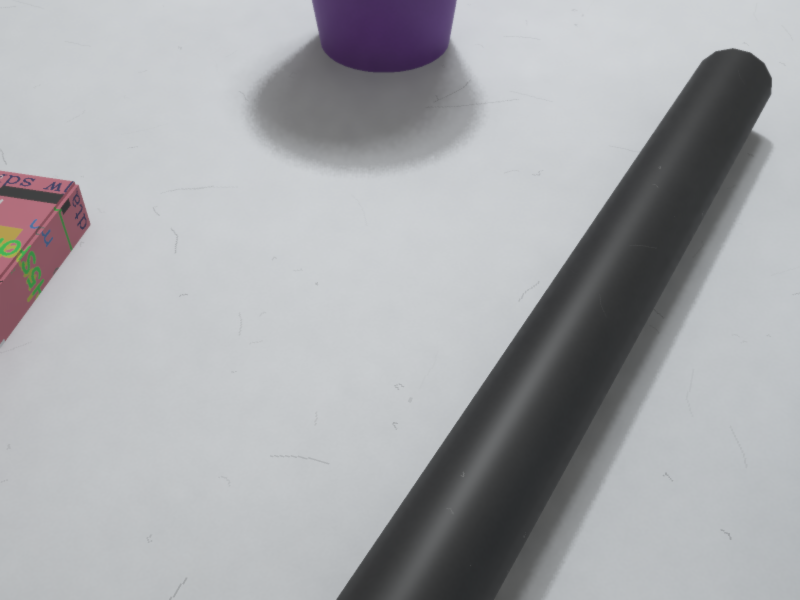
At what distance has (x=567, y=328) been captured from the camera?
8.18 inches

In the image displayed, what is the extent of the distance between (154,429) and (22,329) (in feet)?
0.17

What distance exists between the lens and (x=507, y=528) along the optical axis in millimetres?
177

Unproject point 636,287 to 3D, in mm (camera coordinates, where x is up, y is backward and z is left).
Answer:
(3, -221, -56)

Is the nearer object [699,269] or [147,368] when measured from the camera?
[147,368]

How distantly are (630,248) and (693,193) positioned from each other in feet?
0.11

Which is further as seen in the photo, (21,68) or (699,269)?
(21,68)

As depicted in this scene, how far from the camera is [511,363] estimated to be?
0.666 ft

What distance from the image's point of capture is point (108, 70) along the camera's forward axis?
1.105ft

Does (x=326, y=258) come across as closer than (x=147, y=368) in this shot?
No

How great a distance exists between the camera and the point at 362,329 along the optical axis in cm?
24.3

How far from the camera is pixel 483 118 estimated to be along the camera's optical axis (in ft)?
1.03

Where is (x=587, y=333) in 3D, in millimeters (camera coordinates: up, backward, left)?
(-7, -208, -42)

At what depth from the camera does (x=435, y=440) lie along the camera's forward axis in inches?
8.55

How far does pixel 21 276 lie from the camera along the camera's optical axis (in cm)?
24.3

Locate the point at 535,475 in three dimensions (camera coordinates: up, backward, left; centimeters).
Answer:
(-3.5, -18.5, -2.7)

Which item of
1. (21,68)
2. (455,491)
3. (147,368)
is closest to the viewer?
(455,491)

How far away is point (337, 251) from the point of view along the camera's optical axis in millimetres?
265

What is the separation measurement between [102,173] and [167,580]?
5.79 inches

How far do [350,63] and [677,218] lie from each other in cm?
14.6

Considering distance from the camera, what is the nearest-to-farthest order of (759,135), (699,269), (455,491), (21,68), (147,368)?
(455,491) → (147,368) → (699,269) → (759,135) → (21,68)

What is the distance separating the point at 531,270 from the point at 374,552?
0.362 ft

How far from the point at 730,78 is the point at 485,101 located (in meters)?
0.08
